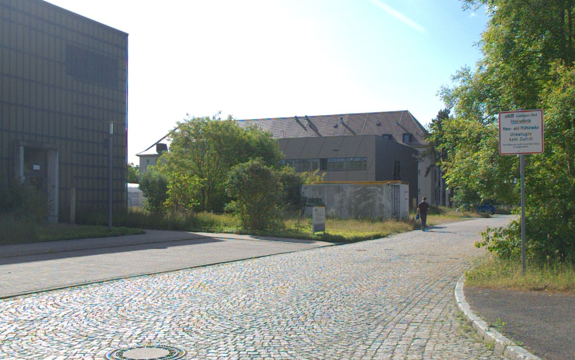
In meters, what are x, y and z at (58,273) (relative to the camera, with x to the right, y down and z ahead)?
(-4.58, 1.78, 12.72)

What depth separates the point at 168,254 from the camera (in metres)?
17.7

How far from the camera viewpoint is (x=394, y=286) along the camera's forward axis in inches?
452

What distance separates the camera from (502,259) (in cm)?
1309

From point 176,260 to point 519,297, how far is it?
8.99m

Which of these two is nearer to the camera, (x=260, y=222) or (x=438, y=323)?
(x=438, y=323)

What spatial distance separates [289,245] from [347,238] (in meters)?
4.36

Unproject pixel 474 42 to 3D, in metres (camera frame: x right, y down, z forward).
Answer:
(4.29, -3.00, 14.89)

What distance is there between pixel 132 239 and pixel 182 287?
11.8 metres

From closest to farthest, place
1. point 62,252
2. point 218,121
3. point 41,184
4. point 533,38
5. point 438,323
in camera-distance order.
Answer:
1. point 438,323
2. point 533,38
3. point 62,252
4. point 41,184
5. point 218,121

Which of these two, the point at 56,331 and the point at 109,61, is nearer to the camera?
the point at 56,331

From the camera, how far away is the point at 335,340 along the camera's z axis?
6987 millimetres

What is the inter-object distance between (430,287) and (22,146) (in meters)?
22.7

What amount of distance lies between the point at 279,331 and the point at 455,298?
3.93 m

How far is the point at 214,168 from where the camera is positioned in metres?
44.1

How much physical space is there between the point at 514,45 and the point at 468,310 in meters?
7.10

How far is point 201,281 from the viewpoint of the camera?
11801 millimetres

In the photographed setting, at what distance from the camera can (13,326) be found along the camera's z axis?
7.55 metres

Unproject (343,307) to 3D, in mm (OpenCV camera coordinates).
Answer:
(786, 1708, 9002)

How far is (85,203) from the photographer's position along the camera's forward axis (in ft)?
109

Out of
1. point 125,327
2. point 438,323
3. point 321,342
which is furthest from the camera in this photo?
point 438,323

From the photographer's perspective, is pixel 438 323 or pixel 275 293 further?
pixel 275 293

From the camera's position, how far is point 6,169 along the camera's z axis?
28340 mm
